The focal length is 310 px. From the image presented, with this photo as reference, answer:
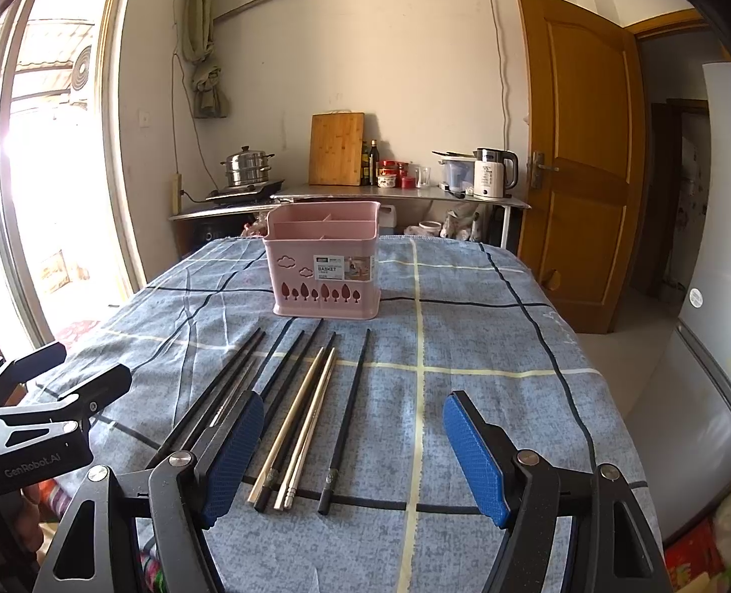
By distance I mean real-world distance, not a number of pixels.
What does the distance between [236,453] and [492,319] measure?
38.5 centimetres

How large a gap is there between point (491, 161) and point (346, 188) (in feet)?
2.435

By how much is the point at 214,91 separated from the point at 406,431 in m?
2.122

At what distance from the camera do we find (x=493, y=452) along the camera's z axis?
0.250 ft

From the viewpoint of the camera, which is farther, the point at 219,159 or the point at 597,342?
the point at 219,159

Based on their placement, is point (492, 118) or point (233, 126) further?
point (233, 126)

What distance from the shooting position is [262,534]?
154mm

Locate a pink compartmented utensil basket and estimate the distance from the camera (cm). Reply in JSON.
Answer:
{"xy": [324, 262], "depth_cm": 38.4}

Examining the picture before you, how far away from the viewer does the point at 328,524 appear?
166 mm

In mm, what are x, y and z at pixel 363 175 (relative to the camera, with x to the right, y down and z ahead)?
(-4, -689, 1668)

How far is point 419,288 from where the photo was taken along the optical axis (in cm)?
48.4

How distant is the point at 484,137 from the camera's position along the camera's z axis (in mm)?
1510

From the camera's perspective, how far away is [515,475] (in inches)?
2.65

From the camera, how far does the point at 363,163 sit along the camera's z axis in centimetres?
164.3

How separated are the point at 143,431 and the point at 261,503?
0.148m

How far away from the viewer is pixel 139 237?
1.249 m

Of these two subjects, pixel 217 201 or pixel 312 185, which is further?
pixel 312 185

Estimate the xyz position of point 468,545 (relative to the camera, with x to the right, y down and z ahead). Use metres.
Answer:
(0.071, 0.162, 0.146)
